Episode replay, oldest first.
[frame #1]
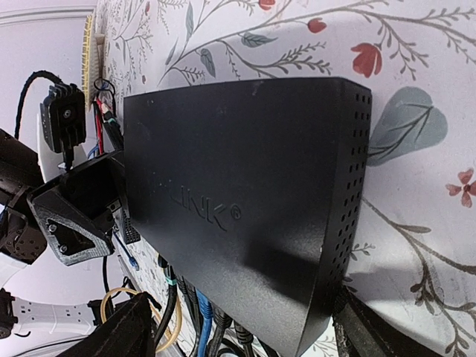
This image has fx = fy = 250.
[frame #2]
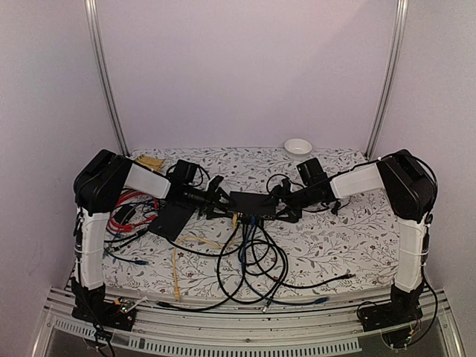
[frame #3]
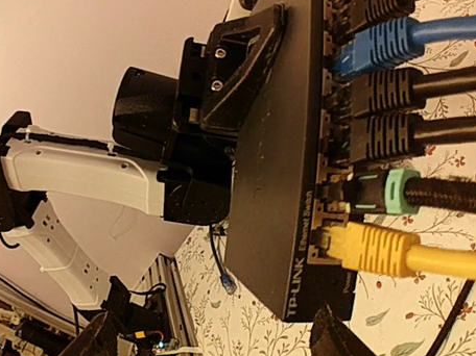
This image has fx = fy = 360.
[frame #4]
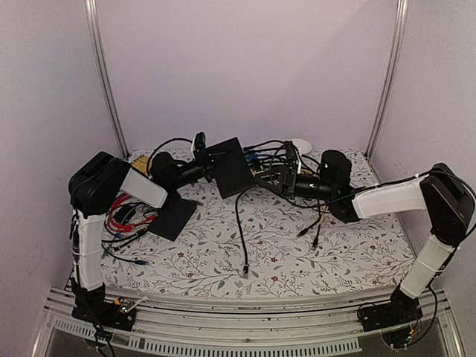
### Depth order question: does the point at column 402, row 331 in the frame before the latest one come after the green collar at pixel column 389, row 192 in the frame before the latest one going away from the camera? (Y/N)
Y

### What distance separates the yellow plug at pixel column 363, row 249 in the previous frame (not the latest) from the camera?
The camera is 3.5 inches from the yellow plug at pixel column 363, row 249 in the previous frame (not the latest).

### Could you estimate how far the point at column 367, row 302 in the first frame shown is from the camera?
Roughly 3.2 inches from the viewpoint.

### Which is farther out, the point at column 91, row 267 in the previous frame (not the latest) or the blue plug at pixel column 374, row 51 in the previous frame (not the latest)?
The point at column 91, row 267 in the previous frame (not the latest) is deeper.

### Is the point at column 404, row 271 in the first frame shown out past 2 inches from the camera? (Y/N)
Y

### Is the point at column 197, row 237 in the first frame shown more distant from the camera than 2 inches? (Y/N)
Y

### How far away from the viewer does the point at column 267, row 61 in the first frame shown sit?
It's 4.0 inches away.

